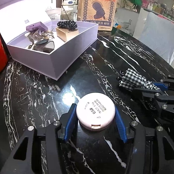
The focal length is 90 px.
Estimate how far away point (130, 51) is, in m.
0.27
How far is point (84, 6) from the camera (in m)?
0.26
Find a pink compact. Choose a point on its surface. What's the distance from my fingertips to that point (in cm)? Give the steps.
Where the fingertips would meet: pixel (94, 105), depth ≈ 13.1 cm
Pink compact: pixel (95, 111), depth ≈ 10.3 cm
Forward = object depth - fingertip depth = 10.3 - 13.1 = -2.8 cm
Right of the fingertips ≈ 0.2 cm
Down from the fingertips ≈ -0.1 cm
Distance = sqrt(forward^2 + right^2 + down^2) = sqrt((-2.8)^2 + 0.2^2 + (-0.1)^2) = 2.8 cm
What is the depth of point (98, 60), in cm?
21.6
